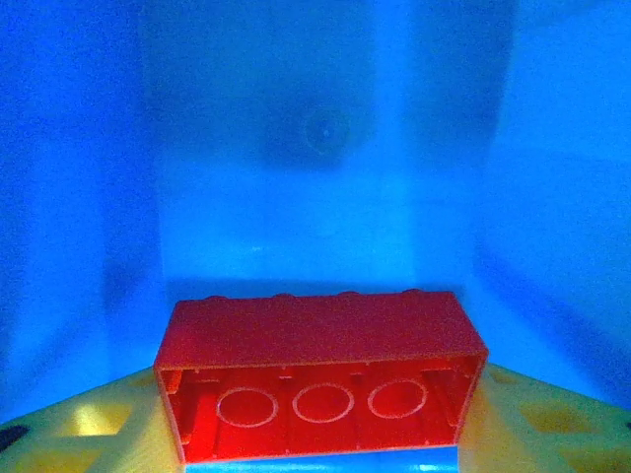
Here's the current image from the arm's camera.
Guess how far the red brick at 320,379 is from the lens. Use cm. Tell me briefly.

The estimated depth of the red brick at 320,379 from the camera is 7.9 cm.

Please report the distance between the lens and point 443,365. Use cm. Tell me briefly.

From the viewpoint of this photo, point 443,365 is 8.1 cm away.

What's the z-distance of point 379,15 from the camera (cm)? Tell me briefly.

Point 379,15 appears at a camera distance of 12.7 cm.

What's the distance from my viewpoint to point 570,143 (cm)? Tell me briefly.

From the lens, point 570,143 is about 10.8 cm away.

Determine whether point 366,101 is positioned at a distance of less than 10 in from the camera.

yes

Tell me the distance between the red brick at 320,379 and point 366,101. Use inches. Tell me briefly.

The direct distance between the red brick at 320,379 and point 366,101 works out to 3.9 in.

